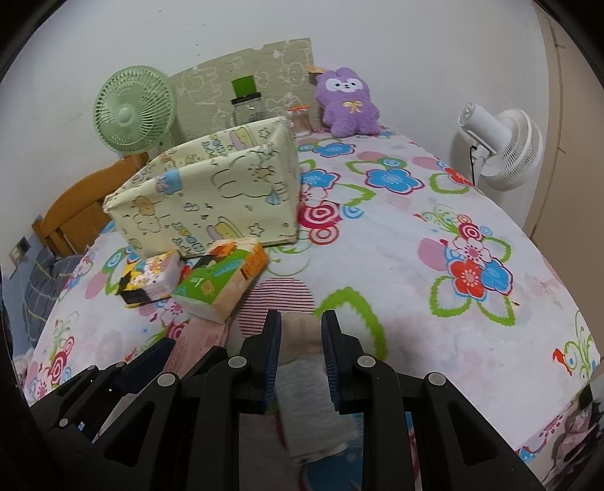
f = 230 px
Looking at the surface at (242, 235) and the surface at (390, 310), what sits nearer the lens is the surface at (390, 310).
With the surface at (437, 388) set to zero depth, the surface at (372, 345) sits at 0.076 m.
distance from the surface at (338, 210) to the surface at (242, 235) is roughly 0.109 m
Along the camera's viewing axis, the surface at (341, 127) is 0.457 m out.
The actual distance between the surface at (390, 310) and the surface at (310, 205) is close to 0.161 m.
